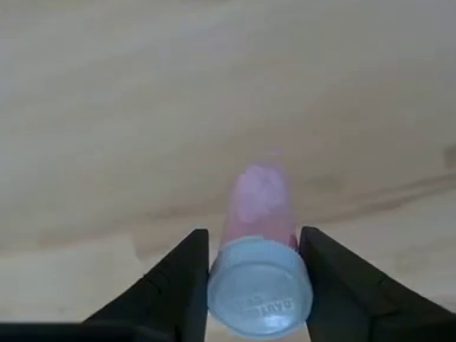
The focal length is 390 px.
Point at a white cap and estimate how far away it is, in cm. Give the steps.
Location: (259, 283)
Opposite edges: (208, 288), (311, 288)
Span in the image = 311 - 208 = 103 px
Physical span ≈ 2.3 cm
Distance = focal length * physical span / span in the image = 390 * 2.3 / 103 = 8.7 cm
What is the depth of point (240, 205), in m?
0.112
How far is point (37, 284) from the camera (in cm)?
31.2
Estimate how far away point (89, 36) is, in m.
0.213
